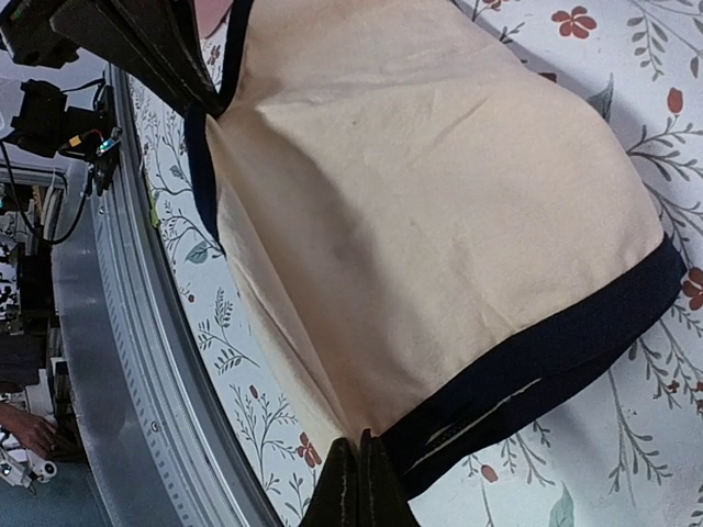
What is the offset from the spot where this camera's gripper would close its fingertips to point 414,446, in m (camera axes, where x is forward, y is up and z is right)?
(0.009, -0.003, 0.017)

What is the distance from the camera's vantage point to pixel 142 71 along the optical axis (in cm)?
11.5

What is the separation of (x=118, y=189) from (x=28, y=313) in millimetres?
3024

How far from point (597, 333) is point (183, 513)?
0.36m

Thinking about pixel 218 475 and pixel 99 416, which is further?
pixel 99 416

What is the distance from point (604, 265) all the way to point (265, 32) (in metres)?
0.15

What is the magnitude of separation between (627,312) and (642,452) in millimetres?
54

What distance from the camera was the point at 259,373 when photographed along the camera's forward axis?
0.657ft

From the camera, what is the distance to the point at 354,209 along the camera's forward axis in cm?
13.5

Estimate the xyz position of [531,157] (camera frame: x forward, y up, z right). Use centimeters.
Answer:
(10.3, 3.2, 5.4)

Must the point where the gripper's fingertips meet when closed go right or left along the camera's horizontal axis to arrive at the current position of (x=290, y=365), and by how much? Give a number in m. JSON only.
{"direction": "left", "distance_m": 0.019}

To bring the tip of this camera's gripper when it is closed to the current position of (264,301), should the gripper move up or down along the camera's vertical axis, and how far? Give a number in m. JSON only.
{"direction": "up", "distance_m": 0.040}

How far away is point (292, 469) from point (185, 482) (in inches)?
5.95

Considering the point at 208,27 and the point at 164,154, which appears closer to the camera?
the point at 208,27

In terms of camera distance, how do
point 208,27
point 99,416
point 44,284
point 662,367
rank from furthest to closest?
point 44,284, point 99,416, point 208,27, point 662,367

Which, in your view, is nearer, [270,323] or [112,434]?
[270,323]

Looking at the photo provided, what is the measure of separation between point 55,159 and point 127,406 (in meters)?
0.59

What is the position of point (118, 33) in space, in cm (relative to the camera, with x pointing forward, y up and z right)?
(10.2, 8.4, -8.7)

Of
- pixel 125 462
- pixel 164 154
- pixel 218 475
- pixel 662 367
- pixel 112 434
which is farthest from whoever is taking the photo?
pixel 112 434

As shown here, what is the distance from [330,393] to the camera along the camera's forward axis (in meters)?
0.10

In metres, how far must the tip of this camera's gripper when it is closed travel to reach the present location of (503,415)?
0.04

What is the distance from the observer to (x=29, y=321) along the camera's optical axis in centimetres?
221.4

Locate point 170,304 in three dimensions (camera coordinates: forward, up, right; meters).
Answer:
(0.281, -0.036, -0.150)

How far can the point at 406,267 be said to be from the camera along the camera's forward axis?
0.405 ft

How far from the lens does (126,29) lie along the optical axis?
10.3cm

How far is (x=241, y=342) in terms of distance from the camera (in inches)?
8.31

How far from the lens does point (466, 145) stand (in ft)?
0.38
